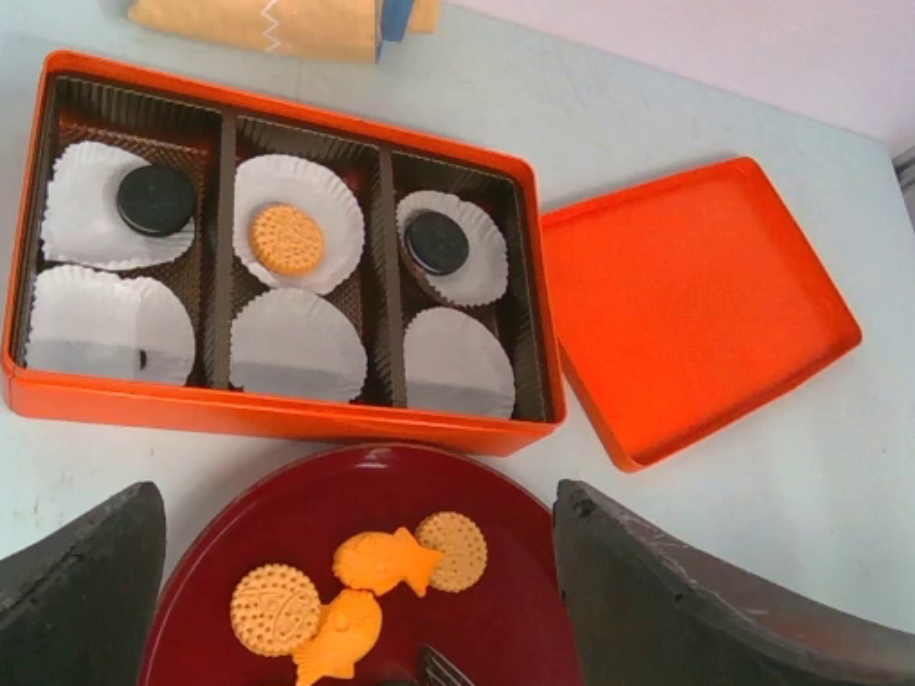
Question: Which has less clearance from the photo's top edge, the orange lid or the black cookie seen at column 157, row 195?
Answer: the black cookie

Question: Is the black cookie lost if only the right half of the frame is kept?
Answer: yes

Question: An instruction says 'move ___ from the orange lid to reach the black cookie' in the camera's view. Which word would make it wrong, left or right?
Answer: right

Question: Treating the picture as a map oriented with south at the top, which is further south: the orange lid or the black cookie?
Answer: the black cookie

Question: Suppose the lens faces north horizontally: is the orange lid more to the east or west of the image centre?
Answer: east

